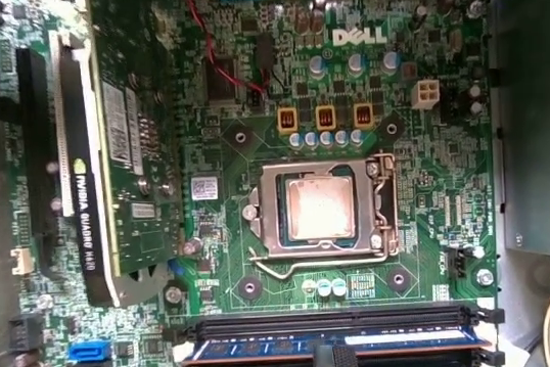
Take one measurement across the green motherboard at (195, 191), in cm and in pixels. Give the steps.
True size ≈ 24.4 cm
Opposite edges: (11, 201), (492, 175)
Size in the image = sqrt((492 - 11)^2 + (201 - 175)^2) = 482 px
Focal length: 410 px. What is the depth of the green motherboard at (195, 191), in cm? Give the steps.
Distance from the camera = focal length * true size / size in the image = 410 * 24.4 / 482 = 20.8 cm
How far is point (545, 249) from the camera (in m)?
0.176
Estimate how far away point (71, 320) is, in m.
0.205
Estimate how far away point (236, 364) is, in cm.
18.4
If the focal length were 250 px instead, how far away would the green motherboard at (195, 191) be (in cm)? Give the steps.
Distance from the camera = focal length * true size / size in the image = 250 * 24.4 / 482 = 12.7 cm
